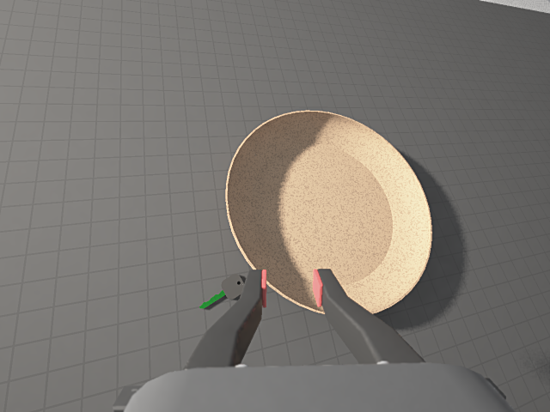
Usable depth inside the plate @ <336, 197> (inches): 1.3 in
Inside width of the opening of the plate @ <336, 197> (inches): 10.8 in
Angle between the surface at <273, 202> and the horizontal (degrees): 0°
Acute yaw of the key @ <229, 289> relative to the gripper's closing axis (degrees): 32°
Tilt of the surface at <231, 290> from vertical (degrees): 90°
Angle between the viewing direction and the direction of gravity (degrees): 26°
